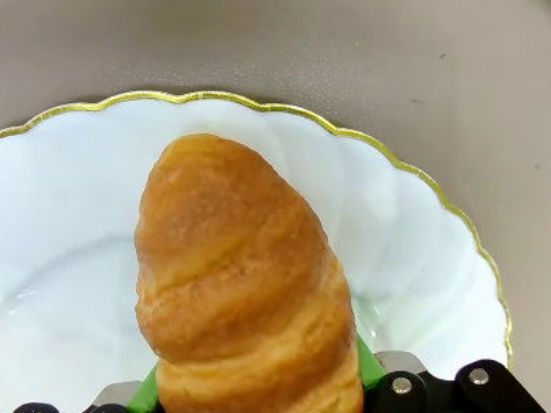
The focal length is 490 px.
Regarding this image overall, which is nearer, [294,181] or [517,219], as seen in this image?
[294,181]

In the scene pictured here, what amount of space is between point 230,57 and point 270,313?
65 millimetres

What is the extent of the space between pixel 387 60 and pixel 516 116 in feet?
0.15

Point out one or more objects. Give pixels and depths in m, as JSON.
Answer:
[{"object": "bread", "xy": [242, 295], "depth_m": 0.092}, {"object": "plate", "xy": [19, 254], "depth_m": 0.118}]

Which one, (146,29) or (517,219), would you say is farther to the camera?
(517,219)

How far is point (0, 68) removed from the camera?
0.365 ft

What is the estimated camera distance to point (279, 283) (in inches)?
3.67

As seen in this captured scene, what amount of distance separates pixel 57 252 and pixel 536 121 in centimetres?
14.5

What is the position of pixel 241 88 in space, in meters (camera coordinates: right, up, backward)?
(-0.008, 0.030, -0.123)

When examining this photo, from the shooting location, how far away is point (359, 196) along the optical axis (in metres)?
0.12

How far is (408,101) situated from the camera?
0.427ft

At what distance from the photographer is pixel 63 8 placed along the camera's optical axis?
0.11m

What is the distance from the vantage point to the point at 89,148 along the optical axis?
109mm

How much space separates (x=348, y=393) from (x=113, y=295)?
6.8 centimetres

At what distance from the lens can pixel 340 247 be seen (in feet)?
0.42

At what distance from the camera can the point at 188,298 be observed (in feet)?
0.30

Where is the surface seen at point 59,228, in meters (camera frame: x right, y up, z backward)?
(-0.055, -0.006, -0.117)
